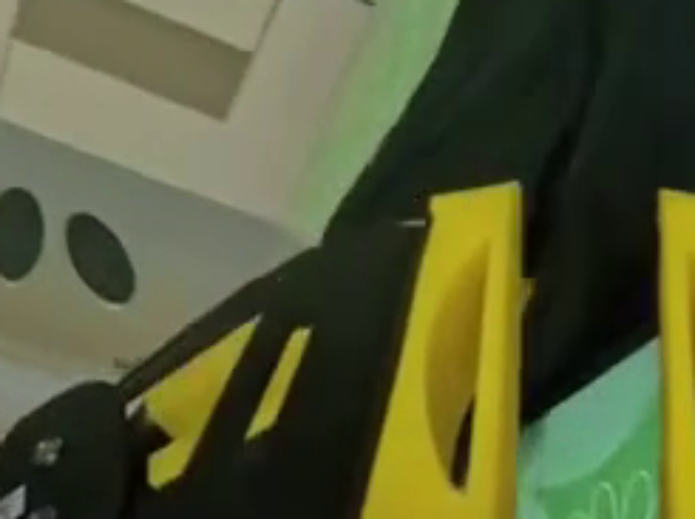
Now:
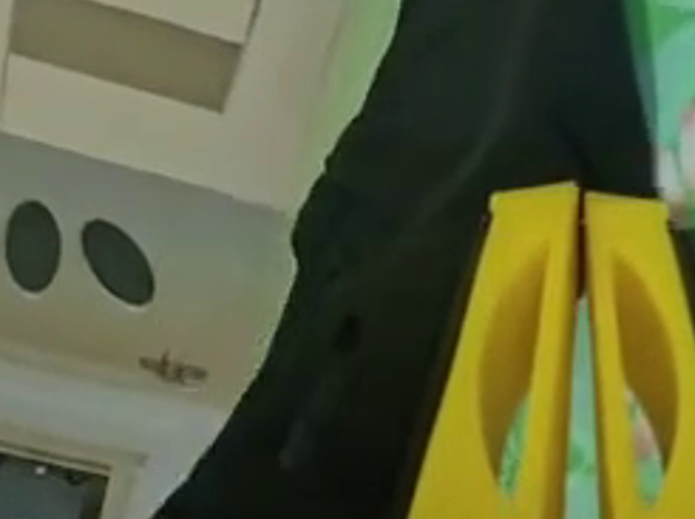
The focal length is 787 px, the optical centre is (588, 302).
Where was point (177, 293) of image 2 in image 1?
[157, 295]
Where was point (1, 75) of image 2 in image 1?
[2, 57]
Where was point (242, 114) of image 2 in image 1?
[244, 124]
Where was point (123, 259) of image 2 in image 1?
[106, 256]
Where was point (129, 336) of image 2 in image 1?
[104, 333]
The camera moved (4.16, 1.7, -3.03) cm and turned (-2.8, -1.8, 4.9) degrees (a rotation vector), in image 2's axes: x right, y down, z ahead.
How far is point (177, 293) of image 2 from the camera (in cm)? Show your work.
Same point in image 1: (157, 295)
Lens distortion: too large to triangulate
Depth ≈ 253.7 cm
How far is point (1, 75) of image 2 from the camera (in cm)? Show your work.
Same point in image 1: (2, 57)
Lens distortion: too large to triangulate
Depth ≈ 129.7 cm
